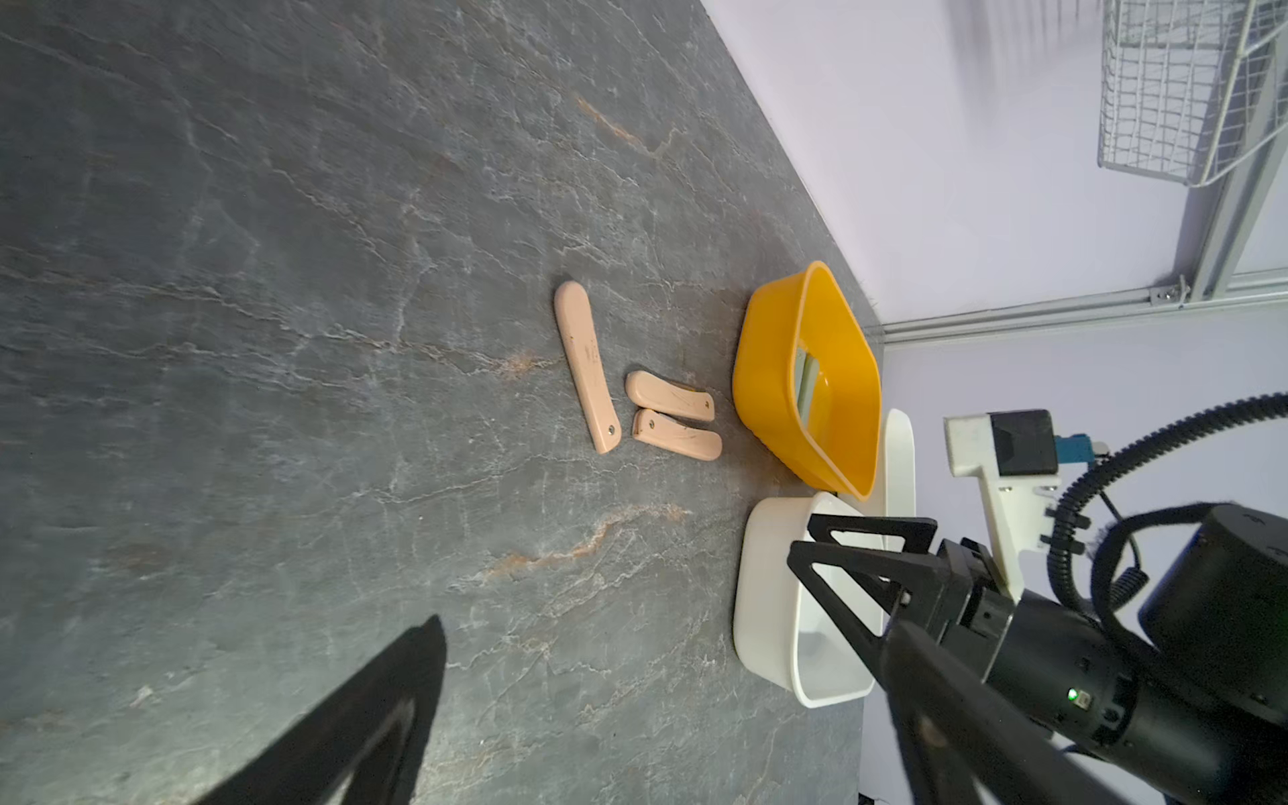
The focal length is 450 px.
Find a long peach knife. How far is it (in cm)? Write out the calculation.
Location: (574, 320)
Opposite edges: (565, 282), (607, 451)
Apparent span = √((607 − 565)² + (451 − 282)²) = 174 px
True span ≈ 9.9 cm
Depth = focal length × true span / apparent span = 450 × 9.9 / 174 = 25.6 cm
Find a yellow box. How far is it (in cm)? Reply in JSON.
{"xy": [798, 311], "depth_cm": 37.7}
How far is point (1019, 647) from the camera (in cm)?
21.2
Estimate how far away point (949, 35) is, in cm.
43.0
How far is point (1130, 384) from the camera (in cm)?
65.4
